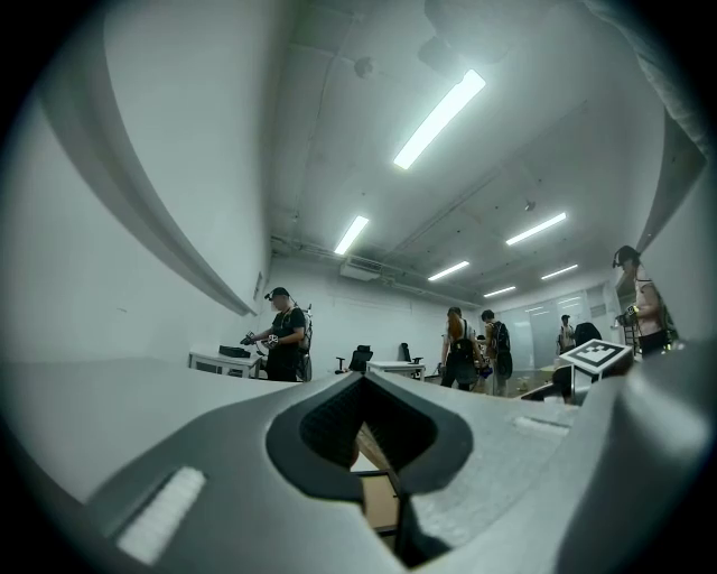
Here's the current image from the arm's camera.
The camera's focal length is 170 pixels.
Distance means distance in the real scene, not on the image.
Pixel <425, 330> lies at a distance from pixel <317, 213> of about 14.7 ft.
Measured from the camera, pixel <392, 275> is 15.2 ft away.
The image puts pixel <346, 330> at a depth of 13.3 ft.
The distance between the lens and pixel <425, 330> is 16.6 ft.
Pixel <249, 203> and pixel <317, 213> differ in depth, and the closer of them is pixel <249, 203>.
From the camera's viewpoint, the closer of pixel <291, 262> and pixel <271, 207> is pixel <271, 207>.
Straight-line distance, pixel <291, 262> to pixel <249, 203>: 8.0 ft.
